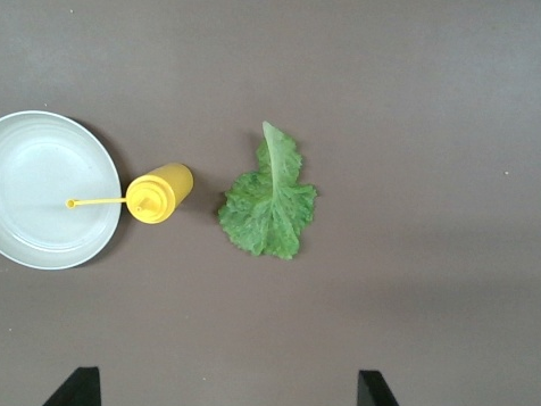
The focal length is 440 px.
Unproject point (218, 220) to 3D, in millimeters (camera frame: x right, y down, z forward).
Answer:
(-67, 22, 568)

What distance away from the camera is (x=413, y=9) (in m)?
0.525

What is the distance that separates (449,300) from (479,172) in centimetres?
17.4

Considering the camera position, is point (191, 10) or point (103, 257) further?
point (103, 257)

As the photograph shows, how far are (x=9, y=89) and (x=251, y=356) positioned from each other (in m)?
0.465

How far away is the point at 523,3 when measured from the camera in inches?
20.65

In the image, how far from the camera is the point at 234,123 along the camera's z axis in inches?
21.53

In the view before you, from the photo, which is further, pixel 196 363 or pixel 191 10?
pixel 196 363

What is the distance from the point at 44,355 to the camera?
601mm

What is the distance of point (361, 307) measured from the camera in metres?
0.590

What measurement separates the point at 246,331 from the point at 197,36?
38.3cm

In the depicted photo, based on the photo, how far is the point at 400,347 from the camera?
600 millimetres

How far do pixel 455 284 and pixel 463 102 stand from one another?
235 millimetres

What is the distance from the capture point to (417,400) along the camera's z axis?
61.5 centimetres

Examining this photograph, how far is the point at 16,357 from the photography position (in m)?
0.601

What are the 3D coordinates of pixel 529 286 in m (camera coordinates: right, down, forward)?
(0.345, 0.111, 0.585)

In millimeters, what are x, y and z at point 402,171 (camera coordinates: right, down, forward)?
(166, -40, 557)

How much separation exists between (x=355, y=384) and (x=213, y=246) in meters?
0.281

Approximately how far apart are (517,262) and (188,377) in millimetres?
473

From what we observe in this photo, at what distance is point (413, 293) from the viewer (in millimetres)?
586
